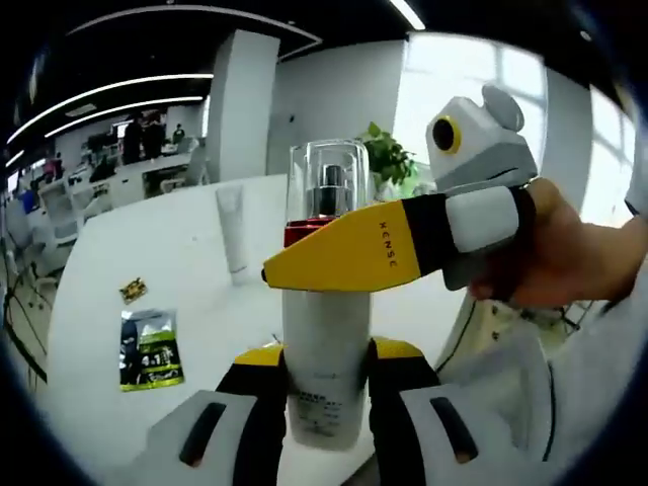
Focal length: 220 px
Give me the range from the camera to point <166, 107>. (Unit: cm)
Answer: 312 cm
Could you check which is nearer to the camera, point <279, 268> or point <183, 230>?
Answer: Point <279, 268>
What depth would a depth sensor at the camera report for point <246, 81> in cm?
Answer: 204 cm
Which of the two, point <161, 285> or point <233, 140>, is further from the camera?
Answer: Point <233, 140>
